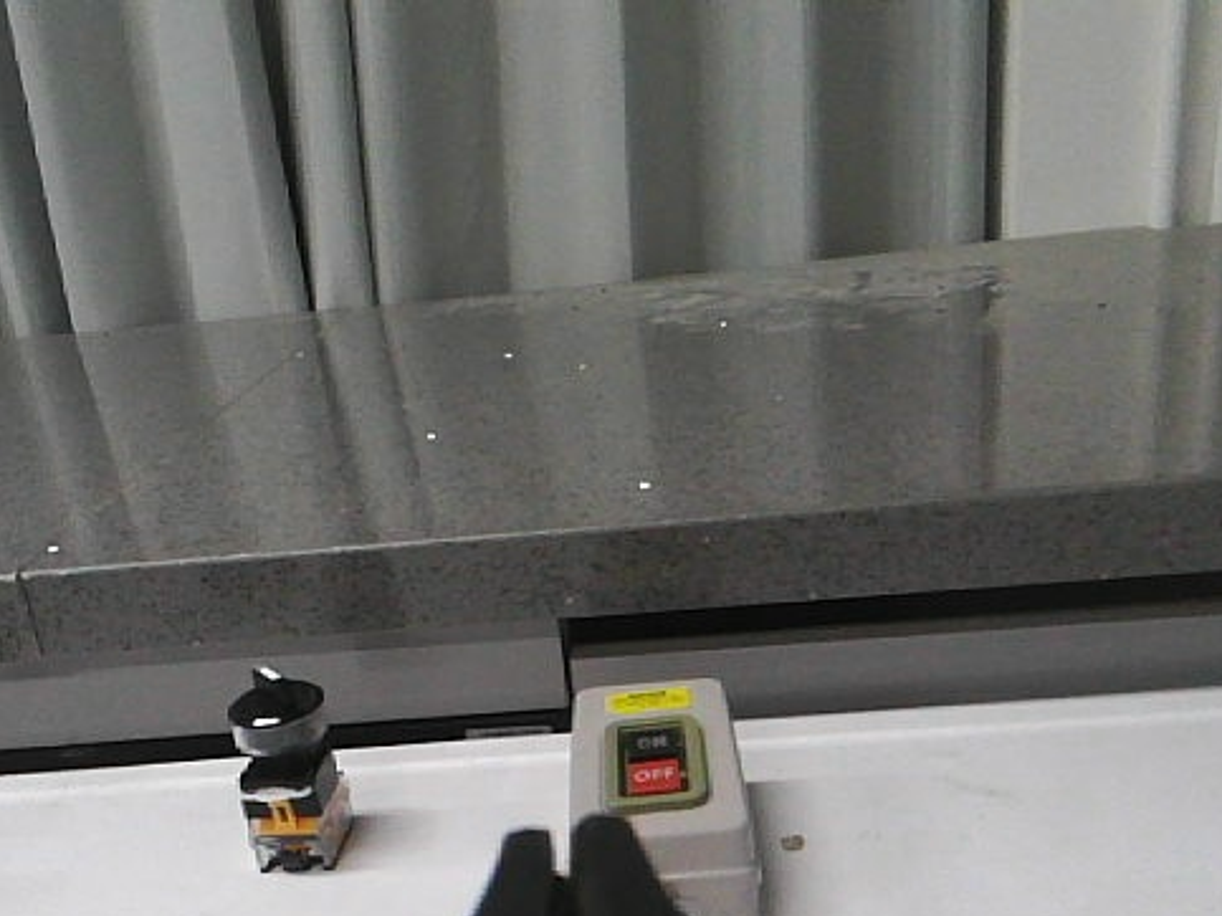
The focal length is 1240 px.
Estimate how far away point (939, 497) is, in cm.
48.7
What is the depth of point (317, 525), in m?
0.543
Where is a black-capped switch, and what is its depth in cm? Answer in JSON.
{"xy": [289, 773], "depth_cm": 45.0}
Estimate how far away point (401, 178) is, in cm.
105.5
